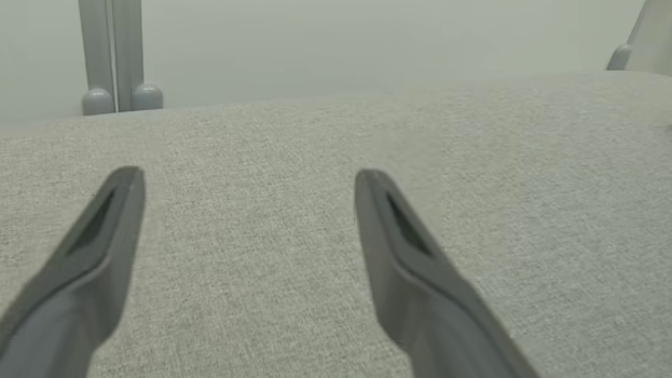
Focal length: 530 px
From the camera, how far is the surface at <105, 38>?
[1] 1.018m
[2] 0.629m
[3] 0.389m
[4] 0.240m
Answer: 2
Compared to the surface at <13, 277>, how much farther from the lens is the surface at <597, 326>?
[1] 0.010m
[2] 0.102m
[3] 0.022m
[4] 0.047m
Answer: 4
Can you measure the surface at <482, 36> to the surface at <597, 326>?
[1] 1.269m
[2] 0.759m
Answer: 2
Estimate, in the real 3D scene, the distance from the surface at <393, 277> to the surface at <537, 217>.
[1] 0.096m
[2] 0.160m
[3] 0.264m
[4] 0.438m
Answer: 3
Is the surface at <482, 36> or is the surface at <393, 277> the farther one from the camera?
[1] the surface at <393, 277>
[2] the surface at <482, 36>
Answer: 2
